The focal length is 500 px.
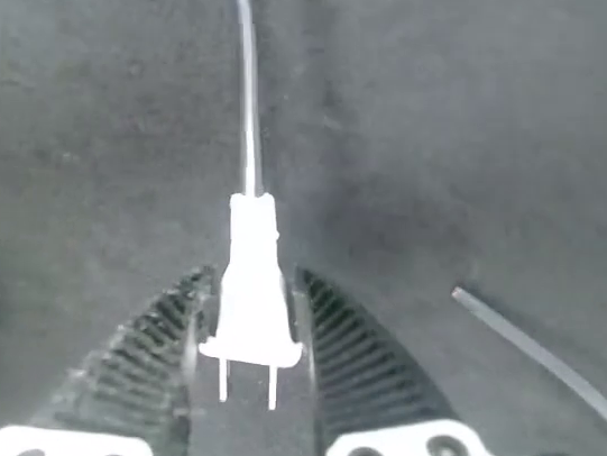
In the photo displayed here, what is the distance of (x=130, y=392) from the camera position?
0.087 metres

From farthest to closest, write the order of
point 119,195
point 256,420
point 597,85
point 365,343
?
1. point 256,420
2. point 119,195
3. point 597,85
4. point 365,343

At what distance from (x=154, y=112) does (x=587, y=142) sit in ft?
0.374

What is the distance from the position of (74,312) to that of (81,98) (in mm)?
77

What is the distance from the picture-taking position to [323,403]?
8.9 cm

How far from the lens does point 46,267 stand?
0.162 meters

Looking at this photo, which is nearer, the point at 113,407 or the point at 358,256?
the point at 113,407

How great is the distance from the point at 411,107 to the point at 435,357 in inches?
3.57

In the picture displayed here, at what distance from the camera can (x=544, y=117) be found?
0.426 feet

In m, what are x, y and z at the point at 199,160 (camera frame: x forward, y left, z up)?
(0.140, 0.029, 0.019)

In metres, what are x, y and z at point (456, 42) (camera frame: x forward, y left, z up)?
(0.120, -0.036, 0.044)

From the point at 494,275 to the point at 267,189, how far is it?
0.075m

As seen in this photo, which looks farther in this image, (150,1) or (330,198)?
(330,198)

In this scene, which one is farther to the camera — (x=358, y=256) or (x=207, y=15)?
(x=358, y=256)

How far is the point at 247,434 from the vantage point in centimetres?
20.0

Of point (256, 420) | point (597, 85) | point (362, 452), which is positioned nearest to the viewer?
point (362, 452)

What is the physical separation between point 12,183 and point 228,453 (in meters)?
0.132

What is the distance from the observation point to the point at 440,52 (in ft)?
0.399

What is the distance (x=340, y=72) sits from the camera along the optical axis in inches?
4.93

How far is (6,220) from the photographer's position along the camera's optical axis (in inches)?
6.04

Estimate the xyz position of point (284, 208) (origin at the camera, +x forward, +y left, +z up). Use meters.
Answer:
(0.147, 0.006, 0.006)

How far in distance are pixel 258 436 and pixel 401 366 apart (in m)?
0.126

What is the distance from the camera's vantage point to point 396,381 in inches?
3.57
